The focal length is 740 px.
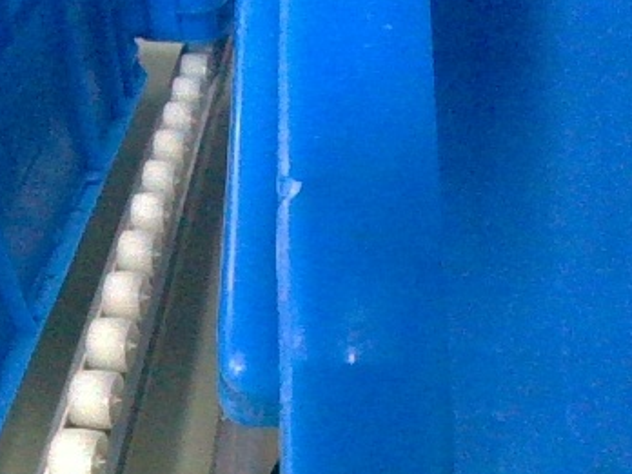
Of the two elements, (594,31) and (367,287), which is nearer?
(367,287)

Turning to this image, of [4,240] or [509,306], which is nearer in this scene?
[509,306]

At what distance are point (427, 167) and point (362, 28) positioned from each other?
1.6 centimetres

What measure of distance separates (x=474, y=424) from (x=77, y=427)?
0.220 metres

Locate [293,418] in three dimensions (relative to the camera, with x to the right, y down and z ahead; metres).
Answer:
(-0.002, 0.016, 0.063)

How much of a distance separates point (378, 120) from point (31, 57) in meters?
0.337

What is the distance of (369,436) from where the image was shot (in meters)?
0.063

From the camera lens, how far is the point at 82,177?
0.455 m

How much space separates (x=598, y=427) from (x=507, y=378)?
0.030 meters

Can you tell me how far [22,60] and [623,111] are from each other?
0.878 feet

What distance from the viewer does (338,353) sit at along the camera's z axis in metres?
0.065

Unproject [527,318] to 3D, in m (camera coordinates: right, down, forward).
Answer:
(0.066, 0.026, 0.232)

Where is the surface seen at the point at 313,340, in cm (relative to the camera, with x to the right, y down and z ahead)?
(0.0, 0.9, 6.5)

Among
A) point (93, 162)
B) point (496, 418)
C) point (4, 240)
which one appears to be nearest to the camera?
point (496, 418)

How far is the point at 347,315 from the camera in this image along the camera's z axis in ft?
0.215

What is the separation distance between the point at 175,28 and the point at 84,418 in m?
0.322

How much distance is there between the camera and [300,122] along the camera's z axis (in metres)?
0.073

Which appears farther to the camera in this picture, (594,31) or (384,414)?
(594,31)

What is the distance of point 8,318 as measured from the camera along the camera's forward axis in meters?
0.350

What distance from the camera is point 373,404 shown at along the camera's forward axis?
0.208 ft

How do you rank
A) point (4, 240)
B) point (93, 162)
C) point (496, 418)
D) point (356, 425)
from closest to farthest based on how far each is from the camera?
1. point (356, 425)
2. point (496, 418)
3. point (4, 240)
4. point (93, 162)

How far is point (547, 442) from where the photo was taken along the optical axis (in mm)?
217

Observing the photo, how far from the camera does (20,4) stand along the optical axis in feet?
1.147
